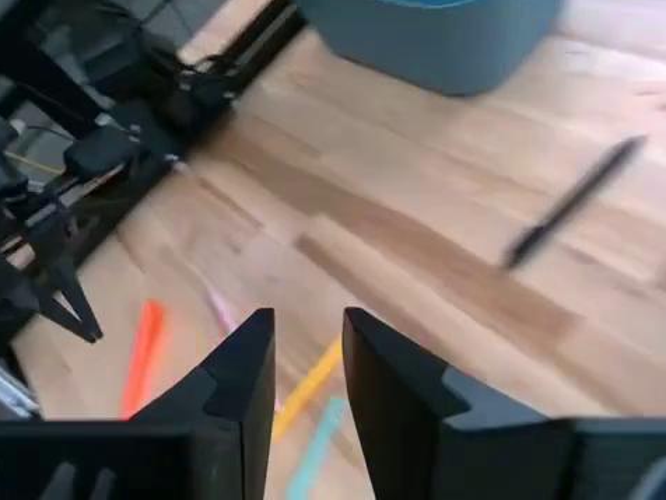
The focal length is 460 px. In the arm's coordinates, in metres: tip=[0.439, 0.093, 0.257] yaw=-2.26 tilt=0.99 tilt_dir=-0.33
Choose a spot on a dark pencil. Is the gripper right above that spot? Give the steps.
Dark pencil: at (621, 154)
Where the gripper would land: (469, 449)
Offset right in the image ≈ 0.155 m
Offset up in the image ≈ 0.202 m
Image right, in the arm's axes = (cos(yaw), sin(yaw)) = (cos(-2.26), sin(-2.26)) = (-0.636, -0.772)
Image up, in the arm's axes = (-sin(yaw), cos(yaw)) = (0.772, -0.636)
Move = offset right × image right + offset up × image up = 0.155 × (-0.636, -0.772) + 0.202 × (0.772, -0.636) = (0.057, -0.248) m
Goal = tip + move = (0.439, 0.093) + (0.057, -0.248) = (0.496, -0.155) m
Distance to move = √(0.057² + (-0.248)²) = 0.254 m
Lined up (within 0.02 m)? 0.254 ≥ 0.02, so no
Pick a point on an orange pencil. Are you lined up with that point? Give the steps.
Orange pencil: at (153, 310)
Where the gripper would land: (469, 449)
Offset right in the image ≈ -0.284 m
Offset up in the image ≈ 0.150 m
Image right, in the arm's axes = (cos(yaw), sin(yaw)) = (cos(-2.26), sin(-2.26)) = (-0.636, -0.772)
Image up, in the arm's axes = (-sin(yaw), cos(yaw)) = (0.772, -0.636)
Move = offset right × image right + offset up × image up = -0.284 × (-0.636, -0.772) + 0.150 × (0.772, -0.636) = (0.296, 0.124) m
Goal = tip + move = (0.439, 0.093) + (0.296, 0.124) = (0.735, 0.217) m
Distance to move = √(0.296² + 0.124²) = 0.321 m
Lined up (within 0.02 m)? 0.321 ≥ 0.02, so no
